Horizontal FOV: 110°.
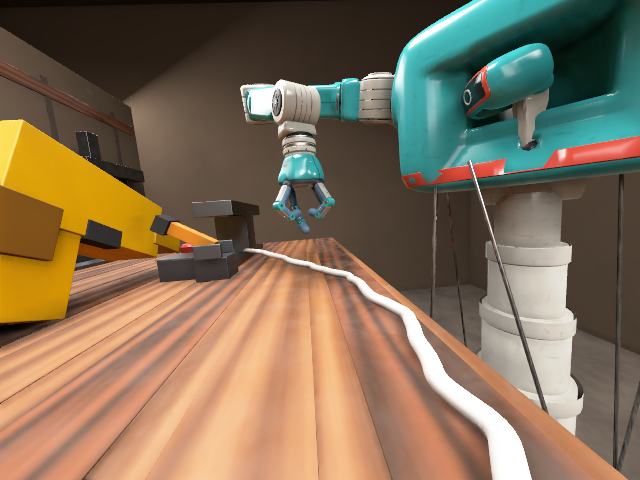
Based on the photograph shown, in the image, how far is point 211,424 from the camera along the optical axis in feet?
0.458

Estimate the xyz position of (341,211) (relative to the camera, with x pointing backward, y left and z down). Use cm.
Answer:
(-227.1, -21.7, -28.7)

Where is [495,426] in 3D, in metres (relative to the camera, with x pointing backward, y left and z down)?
(-0.114, -0.088, 0.094)

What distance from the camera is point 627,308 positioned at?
4.091 feet

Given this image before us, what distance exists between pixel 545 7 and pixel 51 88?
2.052 meters

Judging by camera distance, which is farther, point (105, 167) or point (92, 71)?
point (92, 71)

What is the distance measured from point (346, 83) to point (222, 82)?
2.109 m

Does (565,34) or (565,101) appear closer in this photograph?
(565,34)

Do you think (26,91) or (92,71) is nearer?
(26,91)

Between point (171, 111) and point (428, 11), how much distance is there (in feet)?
8.432

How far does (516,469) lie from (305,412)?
10.4 cm

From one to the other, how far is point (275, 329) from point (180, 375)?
3.65 inches

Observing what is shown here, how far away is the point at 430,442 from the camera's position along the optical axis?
11.9 cm

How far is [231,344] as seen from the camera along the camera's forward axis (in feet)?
0.747

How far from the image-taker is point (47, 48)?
1.943 m

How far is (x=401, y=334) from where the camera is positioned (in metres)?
0.222

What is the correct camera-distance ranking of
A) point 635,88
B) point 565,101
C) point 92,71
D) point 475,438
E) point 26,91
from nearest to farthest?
point 475,438
point 635,88
point 565,101
point 26,91
point 92,71

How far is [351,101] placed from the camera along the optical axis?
0.542 metres

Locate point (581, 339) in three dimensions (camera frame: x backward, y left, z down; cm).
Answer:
(-138.2, -160.3, 61.0)

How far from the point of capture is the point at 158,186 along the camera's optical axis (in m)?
2.127

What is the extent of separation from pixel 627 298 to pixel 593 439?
3.006ft

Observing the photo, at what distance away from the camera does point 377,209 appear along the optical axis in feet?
7.523

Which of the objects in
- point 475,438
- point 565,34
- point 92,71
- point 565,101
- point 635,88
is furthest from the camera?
point 92,71
